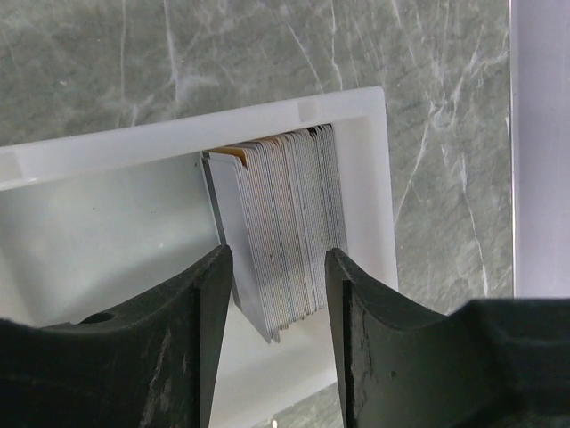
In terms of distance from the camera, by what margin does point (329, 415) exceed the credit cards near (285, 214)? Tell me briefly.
Something like 112 mm.
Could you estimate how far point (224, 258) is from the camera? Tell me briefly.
Approximately 141 mm.
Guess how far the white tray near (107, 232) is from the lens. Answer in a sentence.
Its depth is about 172 mm.
